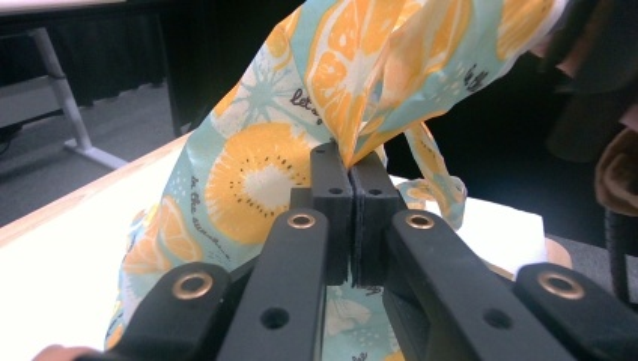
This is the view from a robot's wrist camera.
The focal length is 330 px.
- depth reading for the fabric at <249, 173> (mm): 140
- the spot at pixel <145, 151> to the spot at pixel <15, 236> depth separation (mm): 1333
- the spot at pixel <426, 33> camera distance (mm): 96
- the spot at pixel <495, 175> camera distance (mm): 1098
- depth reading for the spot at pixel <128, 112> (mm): 2028
